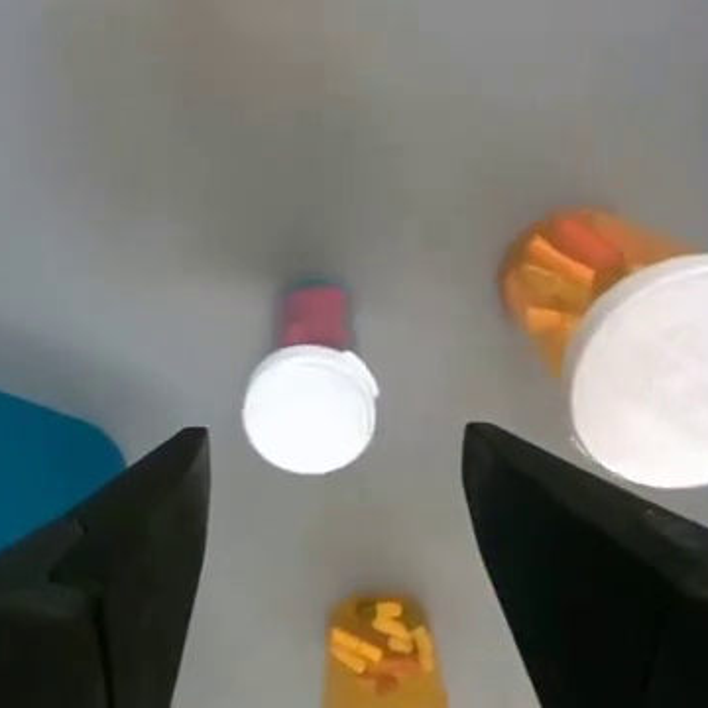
| the orange bottle located at [657, 354] side relative to gripper (left/right) | right |
| fingertip centering move for the small white-capped bottle located at [309, 402] (mm; count right and down as positive) | -7, -1 |
| forward reach from fingertips to the small white-capped bottle located at [309, 402] (mm) | 21 |
| the orange bottle located at [657, 354] distance along gripper axis (mm) | 14 |
